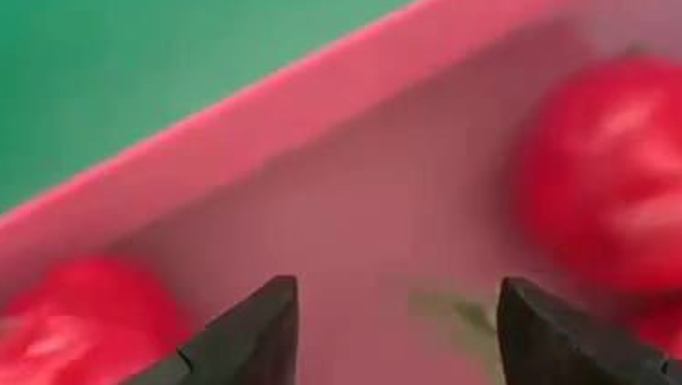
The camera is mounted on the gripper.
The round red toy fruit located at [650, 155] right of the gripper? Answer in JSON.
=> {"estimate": true}
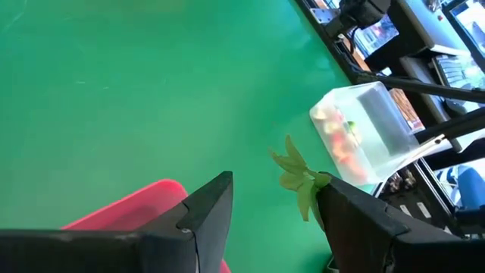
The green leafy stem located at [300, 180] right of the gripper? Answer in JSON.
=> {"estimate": true}
